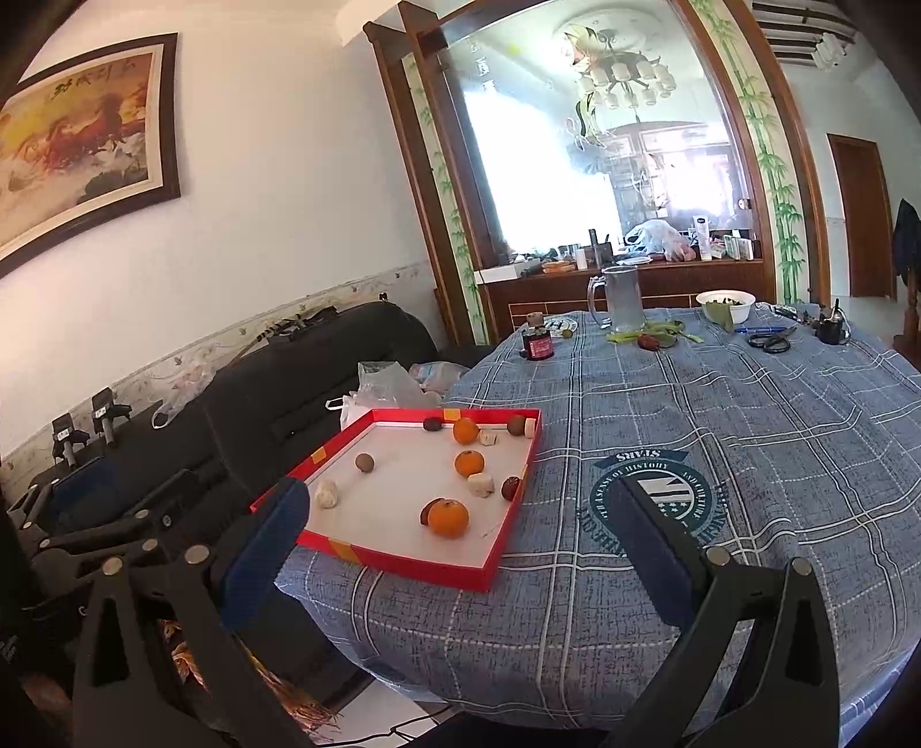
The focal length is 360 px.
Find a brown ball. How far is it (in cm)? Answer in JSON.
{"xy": [364, 462], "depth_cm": 40.1}
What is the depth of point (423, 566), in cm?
23.4
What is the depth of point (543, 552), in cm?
25.3
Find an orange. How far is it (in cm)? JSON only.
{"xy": [448, 518], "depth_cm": 28.0}
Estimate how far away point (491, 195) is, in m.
1.567
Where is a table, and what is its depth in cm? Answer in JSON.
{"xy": [720, 415], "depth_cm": 34.8}
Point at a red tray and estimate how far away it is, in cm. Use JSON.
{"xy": [490, 567], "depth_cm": 23.1}
